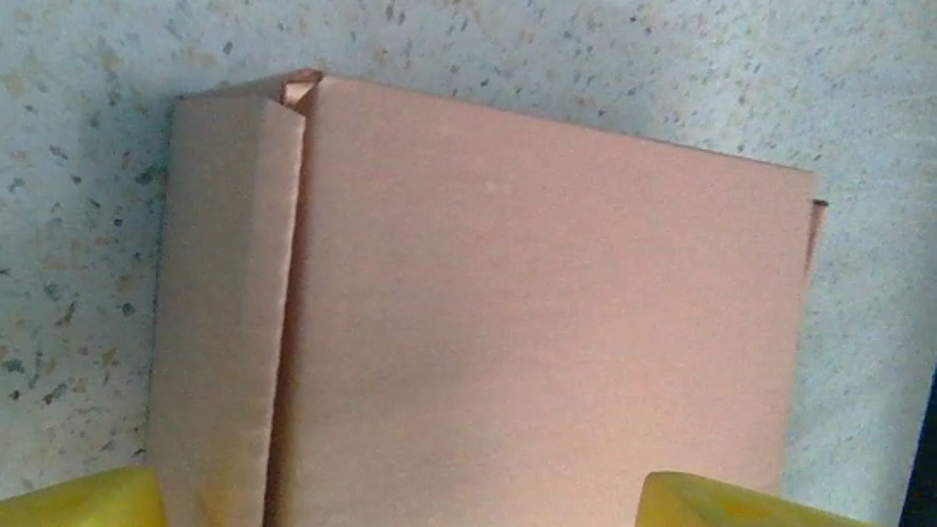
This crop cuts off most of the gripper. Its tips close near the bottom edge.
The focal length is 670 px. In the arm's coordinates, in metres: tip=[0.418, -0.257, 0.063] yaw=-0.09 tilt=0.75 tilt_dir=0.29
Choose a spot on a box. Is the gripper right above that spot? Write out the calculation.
Box: pixel (527, 363)
Spot straight below the gripper: (370, 485)
Gap right in the image ≈ 0.034 m
Gap up in the image ≈ 0.011 m
Image right, in the arm's axes = (cos(yaw), sin(yaw)) = (cos(-0.09), sin(-0.09)) = (0.996, -0.090)
Image up, in the arm's axes = (-sin(yaw), cos(yaw)) = (0.090, 0.996)
Move = gap right · image right + gap up · image up = 0.034 · (0.996, -0.090) + 0.011 · (0.090, 0.996) = (0.035, 0.008) m
New position = tip + move = (0.418, -0.257) + (0.035, 0.008) = (0.453, -0.249) m
Distance to move = √(0.035² + 0.008²) = 0.036 m
Lined up (within 0.02 m)? 0.036 ≥ 0.02, so no
